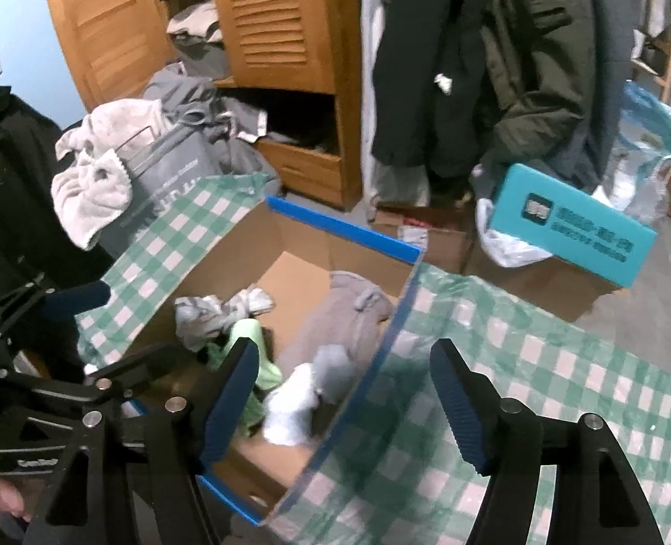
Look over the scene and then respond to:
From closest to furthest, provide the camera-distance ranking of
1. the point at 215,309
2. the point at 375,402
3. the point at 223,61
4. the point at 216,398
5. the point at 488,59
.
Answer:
the point at 216,398 → the point at 375,402 → the point at 215,309 → the point at 488,59 → the point at 223,61

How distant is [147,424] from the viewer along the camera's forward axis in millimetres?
65

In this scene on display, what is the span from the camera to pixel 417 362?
34.6 cm

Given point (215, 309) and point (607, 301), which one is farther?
point (607, 301)

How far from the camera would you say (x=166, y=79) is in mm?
703

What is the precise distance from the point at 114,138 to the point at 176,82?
30.7 cm

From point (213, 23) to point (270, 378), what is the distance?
1056mm

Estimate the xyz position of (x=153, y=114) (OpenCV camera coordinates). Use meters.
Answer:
(-0.483, -0.410, 0.627)

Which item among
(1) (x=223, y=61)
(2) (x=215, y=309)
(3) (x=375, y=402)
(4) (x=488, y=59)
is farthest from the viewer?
(1) (x=223, y=61)

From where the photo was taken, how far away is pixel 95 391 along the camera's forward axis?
0.305 feet

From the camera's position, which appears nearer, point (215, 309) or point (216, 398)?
point (216, 398)

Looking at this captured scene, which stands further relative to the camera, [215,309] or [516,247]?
[516,247]

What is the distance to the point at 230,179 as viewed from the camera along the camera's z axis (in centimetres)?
64.2

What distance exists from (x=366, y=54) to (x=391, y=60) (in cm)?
11.4

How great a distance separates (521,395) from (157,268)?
2.006 feet

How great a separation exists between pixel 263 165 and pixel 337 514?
100.8 centimetres

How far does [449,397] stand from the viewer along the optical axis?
0.091 metres

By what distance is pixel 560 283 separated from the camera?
1.753 ft

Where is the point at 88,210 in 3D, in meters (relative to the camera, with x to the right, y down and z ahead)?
(-0.464, -0.112, 0.432)

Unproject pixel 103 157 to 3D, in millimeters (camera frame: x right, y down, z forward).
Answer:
(-439, -213, 427)

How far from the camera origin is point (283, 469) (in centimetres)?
29.4

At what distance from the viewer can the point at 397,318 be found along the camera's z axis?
301 millimetres

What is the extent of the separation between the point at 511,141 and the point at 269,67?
0.659 metres
